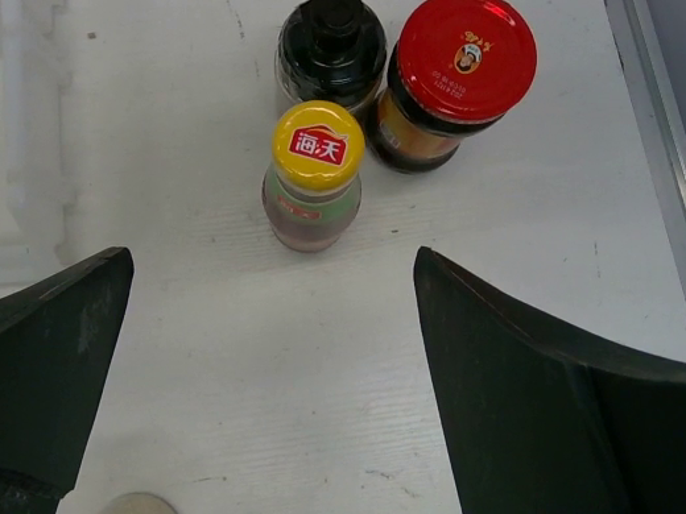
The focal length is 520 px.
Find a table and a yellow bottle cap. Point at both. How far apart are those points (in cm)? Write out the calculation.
Table: pixel (306, 382), depth ≈ 34.9 cm
Yellow bottle cap: pixel (318, 145), depth ≈ 17.9 cm
Difference across the image ≈ 14.1 cm
Depth difference = 34.9 − 17.9 = 17.0 cm
Straight-line distance = √(difference across the image² + depth difference²) = √(14.1² + 17.0²) = 22.1 cm
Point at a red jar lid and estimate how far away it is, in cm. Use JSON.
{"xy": [466, 36], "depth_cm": 24.4}
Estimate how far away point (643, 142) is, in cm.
38.6
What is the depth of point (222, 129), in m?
0.376
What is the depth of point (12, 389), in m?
0.089
